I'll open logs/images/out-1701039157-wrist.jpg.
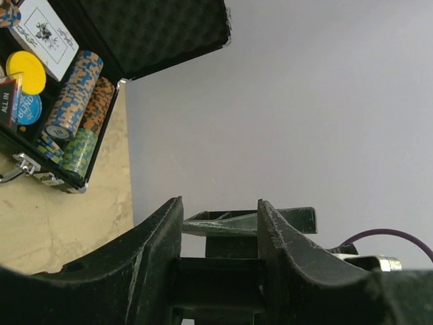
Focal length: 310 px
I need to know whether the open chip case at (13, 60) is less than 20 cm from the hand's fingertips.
no
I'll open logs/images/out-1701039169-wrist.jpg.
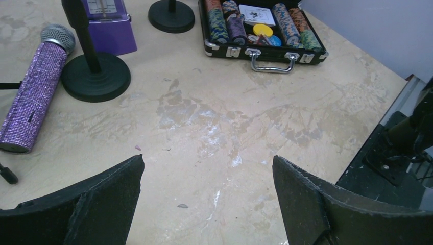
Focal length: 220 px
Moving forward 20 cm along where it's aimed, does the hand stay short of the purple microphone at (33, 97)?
no
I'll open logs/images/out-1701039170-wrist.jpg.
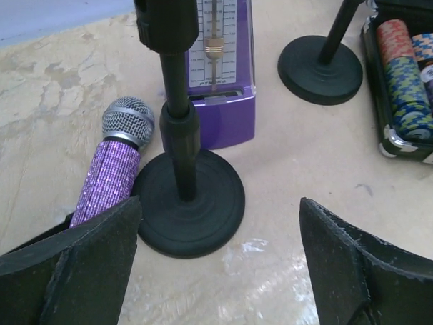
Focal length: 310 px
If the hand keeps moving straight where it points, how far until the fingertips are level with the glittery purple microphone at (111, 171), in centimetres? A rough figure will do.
around 9 cm
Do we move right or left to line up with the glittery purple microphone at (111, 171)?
left
